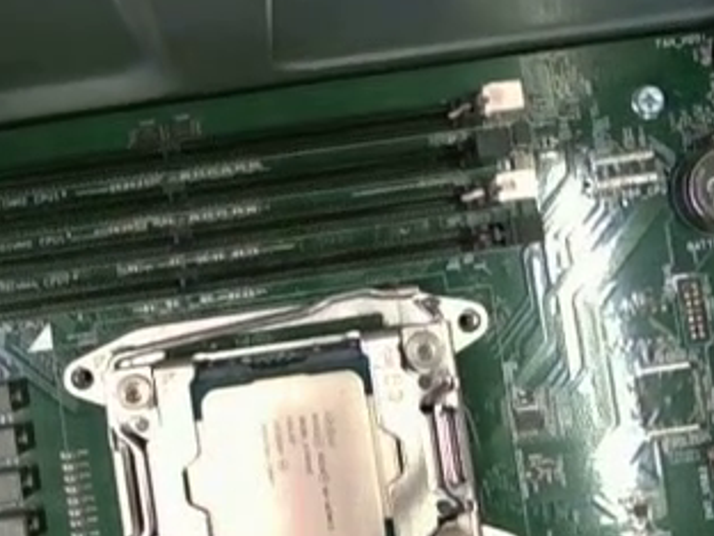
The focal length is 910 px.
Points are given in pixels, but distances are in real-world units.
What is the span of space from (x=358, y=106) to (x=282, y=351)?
0.062 m

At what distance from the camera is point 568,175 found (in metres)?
0.227

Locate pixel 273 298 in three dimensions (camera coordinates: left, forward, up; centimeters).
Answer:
(2.0, 21.7, -0.7)

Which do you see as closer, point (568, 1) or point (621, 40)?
point (568, 1)

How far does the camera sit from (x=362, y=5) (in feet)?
0.590

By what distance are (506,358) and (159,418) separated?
0.278ft

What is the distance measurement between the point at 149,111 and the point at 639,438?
14.3 centimetres

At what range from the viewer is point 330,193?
0.725ft

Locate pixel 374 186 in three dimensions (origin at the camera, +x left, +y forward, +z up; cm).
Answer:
(-0.4, 22.1, 2.0)

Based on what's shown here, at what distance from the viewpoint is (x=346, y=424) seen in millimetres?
212

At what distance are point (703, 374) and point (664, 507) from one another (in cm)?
3.3

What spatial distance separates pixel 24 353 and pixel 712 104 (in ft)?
0.589

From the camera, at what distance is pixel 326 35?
19.7cm

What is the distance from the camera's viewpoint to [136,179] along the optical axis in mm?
217

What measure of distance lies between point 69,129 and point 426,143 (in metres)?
0.087

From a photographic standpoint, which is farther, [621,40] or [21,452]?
[621,40]

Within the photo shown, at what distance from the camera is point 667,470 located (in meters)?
0.226

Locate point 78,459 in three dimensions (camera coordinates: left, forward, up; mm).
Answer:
(67, 213, -46)

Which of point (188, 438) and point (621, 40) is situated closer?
point (188, 438)

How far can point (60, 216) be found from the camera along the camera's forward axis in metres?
0.214

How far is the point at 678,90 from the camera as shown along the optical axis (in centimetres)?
23.1
